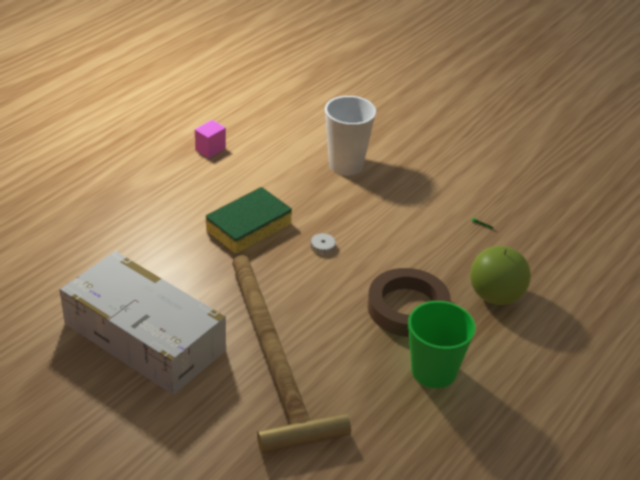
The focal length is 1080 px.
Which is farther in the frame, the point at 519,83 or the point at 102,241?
the point at 519,83

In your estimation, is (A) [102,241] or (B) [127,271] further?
(A) [102,241]

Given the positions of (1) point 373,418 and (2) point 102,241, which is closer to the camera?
(1) point 373,418

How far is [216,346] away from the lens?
4.539ft

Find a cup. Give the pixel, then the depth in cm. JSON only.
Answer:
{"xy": [348, 136], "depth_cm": 165.2}

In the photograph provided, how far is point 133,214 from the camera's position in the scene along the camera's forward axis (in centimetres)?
161.3

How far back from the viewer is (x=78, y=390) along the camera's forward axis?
1.347 meters

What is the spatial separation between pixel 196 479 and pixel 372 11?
1.161 m

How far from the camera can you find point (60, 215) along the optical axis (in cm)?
160.3

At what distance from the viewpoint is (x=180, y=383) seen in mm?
1349

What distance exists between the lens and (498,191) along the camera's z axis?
1.699 m

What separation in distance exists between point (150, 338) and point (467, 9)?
111.9 cm

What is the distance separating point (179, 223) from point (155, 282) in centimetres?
20.8

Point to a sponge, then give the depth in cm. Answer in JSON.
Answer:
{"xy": [248, 219], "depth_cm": 157.1}

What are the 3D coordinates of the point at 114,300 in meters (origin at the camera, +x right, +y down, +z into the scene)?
(-0.263, 0.077, 1.381)

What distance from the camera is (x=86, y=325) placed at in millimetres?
1397

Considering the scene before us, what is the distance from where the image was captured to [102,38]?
199.6 centimetres

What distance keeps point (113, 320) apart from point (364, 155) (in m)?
0.531

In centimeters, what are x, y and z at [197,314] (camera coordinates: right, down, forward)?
(-15.5, 9.4, 136.9)
